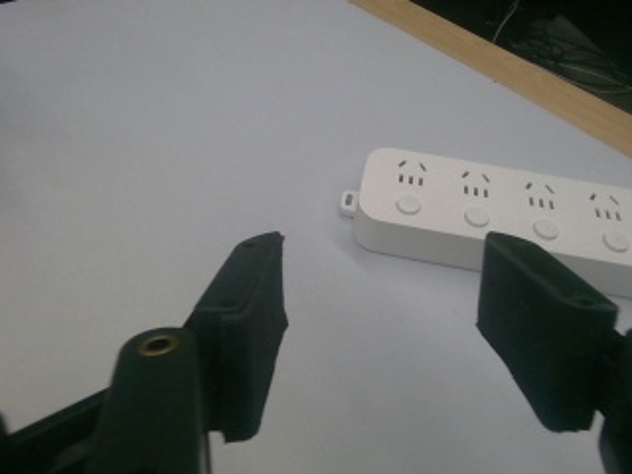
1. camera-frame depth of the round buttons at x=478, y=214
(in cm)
Around 25.3 centimeters.
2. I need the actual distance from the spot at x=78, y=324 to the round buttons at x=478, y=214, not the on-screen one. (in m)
It comes to 0.236 meters.
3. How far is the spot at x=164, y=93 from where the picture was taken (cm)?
Approximately 37.0 centimeters.
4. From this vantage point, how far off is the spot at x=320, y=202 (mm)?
I'd say 300 millimeters.
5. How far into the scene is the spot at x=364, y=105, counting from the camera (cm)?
37.0 centimeters or so.
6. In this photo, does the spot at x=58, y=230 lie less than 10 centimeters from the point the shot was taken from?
no
